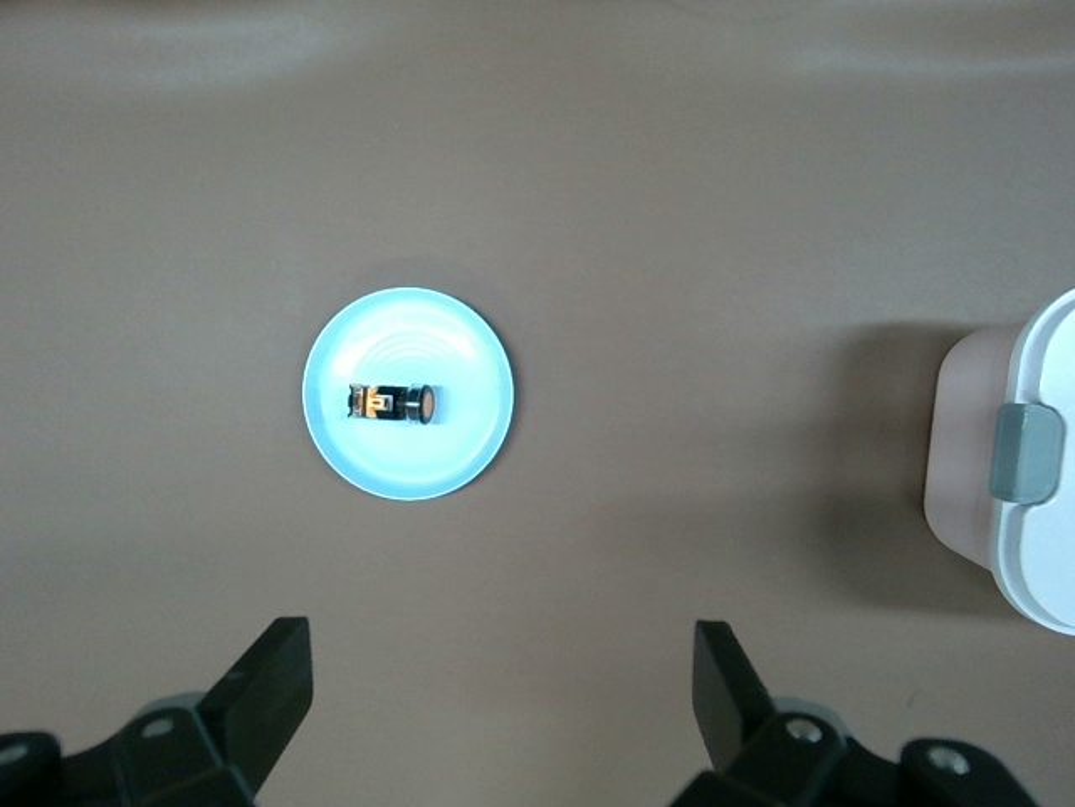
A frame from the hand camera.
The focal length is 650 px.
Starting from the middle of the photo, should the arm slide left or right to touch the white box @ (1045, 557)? Right
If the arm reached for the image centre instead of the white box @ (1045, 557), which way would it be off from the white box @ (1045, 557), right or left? Left
